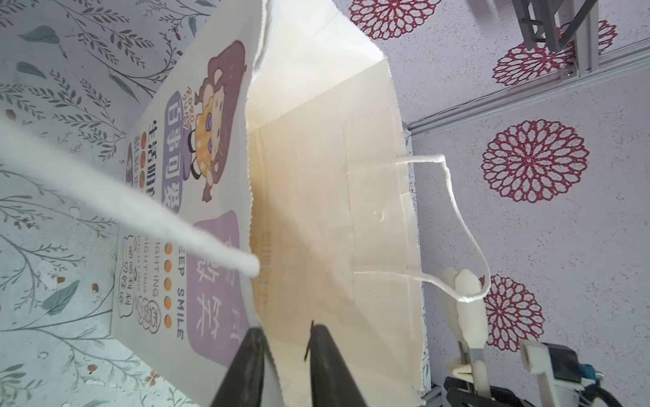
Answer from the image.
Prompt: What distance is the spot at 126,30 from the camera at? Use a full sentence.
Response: In camera coordinates, the spot at 126,30 has a depth of 306 millimetres.

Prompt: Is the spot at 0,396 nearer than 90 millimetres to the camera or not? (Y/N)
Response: N

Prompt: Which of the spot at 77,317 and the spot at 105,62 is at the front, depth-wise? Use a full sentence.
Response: In the comparison between the spot at 77,317 and the spot at 105,62, the closer to the camera is the spot at 77,317.

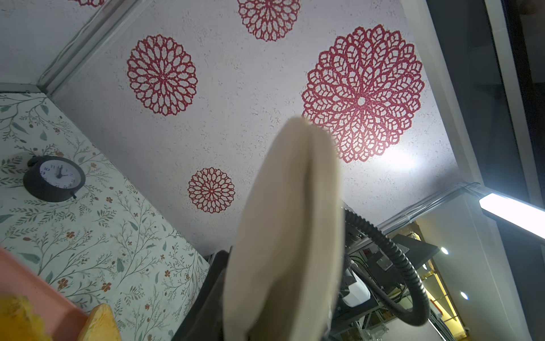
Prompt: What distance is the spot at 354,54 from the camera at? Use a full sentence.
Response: In camera coordinates, the spot at 354,54 has a depth of 578 millimetres.

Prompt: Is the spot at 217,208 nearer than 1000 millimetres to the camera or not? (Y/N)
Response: Y

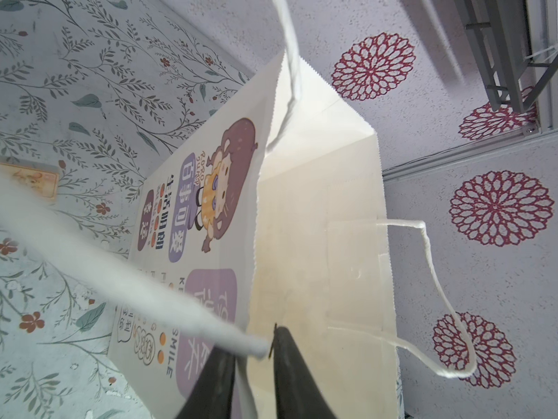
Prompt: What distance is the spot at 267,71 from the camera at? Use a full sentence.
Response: In camera coordinates, the spot at 267,71 has a depth of 121 millimetres.

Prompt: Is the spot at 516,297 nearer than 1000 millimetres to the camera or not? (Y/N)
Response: Y

